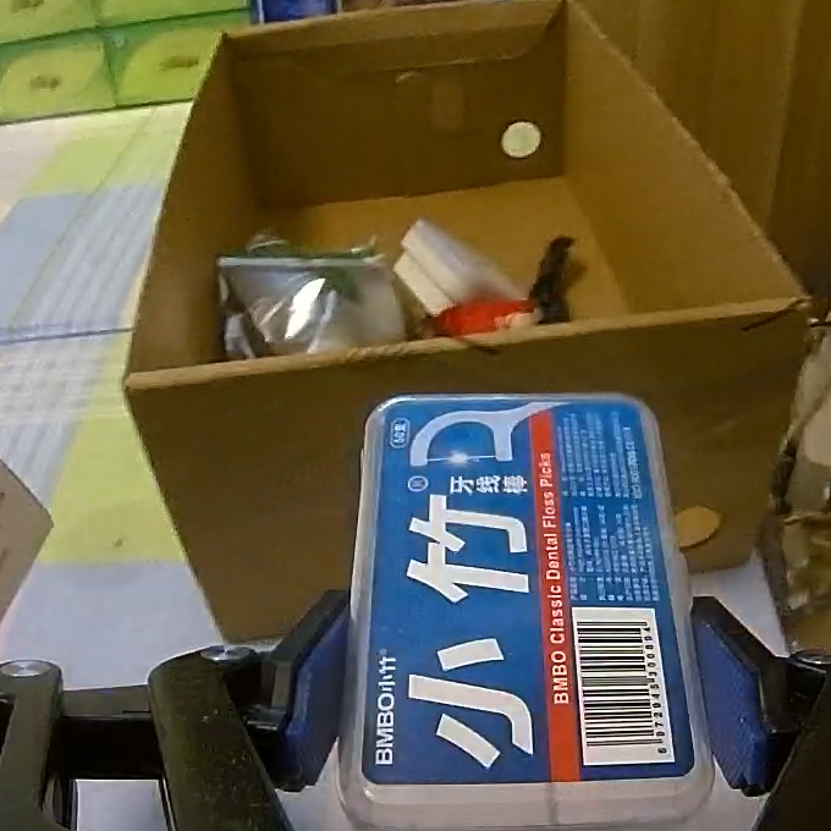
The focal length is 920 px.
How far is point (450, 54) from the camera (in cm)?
52.5
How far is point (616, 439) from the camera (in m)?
0.149
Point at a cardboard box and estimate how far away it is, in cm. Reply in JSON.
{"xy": [329, 132], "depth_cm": 54.5}
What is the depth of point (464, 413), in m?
0.152
